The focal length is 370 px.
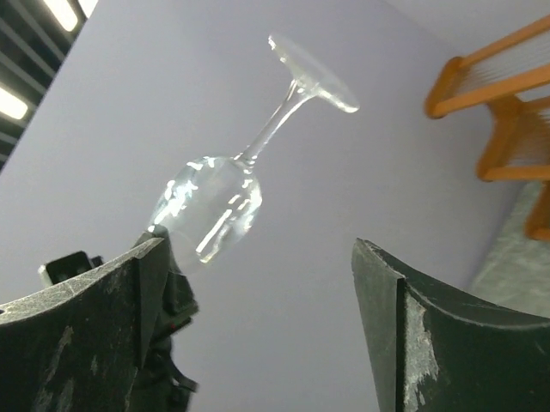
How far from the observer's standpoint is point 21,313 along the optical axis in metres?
0.076

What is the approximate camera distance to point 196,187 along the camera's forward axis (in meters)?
0.264

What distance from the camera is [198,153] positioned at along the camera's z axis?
678 millimetres

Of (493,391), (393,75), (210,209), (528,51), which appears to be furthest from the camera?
(393,75)

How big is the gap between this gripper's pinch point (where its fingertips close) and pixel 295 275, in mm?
574

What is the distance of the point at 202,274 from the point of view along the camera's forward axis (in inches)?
27.05

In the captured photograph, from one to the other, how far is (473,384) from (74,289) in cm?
8.9

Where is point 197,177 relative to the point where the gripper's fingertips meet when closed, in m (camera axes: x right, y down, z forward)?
(-0.049, -0.038, 0.116)

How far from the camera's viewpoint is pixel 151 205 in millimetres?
672

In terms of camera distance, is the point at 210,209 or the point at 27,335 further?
the point at 210,209

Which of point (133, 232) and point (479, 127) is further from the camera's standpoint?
point (479, 127)

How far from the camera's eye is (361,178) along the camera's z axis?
0.719 m

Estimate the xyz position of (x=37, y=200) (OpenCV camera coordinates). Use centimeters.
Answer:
(-41.7, -1.0, 64.8)

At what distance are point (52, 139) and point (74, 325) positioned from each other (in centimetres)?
67.8

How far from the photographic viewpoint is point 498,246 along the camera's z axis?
728mm

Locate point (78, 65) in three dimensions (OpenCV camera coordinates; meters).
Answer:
(-0.344, -0.246, 0.645)

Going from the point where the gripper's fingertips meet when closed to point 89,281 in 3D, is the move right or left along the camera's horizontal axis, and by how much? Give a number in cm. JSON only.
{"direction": "left", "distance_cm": 4.3}

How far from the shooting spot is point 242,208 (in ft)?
0.881

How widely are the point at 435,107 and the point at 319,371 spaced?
525mm

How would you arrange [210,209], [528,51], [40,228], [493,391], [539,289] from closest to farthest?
1. [493,391]
2. [210,209]
3. [528,51]
4. [539,289]
5. [40,228]

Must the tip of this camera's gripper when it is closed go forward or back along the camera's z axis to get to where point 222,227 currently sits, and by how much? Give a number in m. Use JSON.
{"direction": "forward", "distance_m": 0.121}

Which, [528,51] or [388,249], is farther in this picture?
[388,249]

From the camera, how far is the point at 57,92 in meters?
0.643

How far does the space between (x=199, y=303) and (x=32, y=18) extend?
2639mm

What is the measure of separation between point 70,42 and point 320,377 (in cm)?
317.7

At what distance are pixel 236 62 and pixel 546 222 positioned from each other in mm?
613

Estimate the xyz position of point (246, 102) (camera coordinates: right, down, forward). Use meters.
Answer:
(-0.053, -0.190, 0.684)
